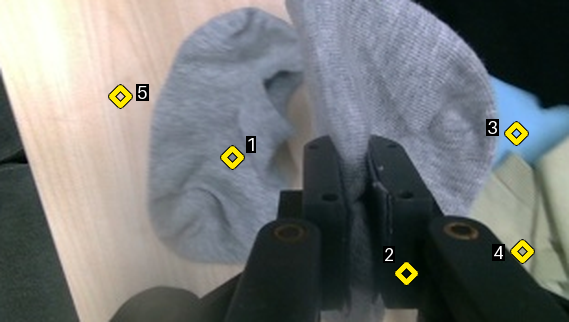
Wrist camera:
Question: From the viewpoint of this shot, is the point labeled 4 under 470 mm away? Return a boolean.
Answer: true

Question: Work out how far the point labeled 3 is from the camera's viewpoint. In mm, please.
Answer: roughly 222 mm

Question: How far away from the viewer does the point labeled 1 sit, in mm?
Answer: roughly 229 mm

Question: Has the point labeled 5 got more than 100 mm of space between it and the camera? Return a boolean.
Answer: true

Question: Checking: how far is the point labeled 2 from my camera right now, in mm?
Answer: roughly 77 mm

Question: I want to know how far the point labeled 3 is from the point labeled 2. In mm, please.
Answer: roughly 186 mm

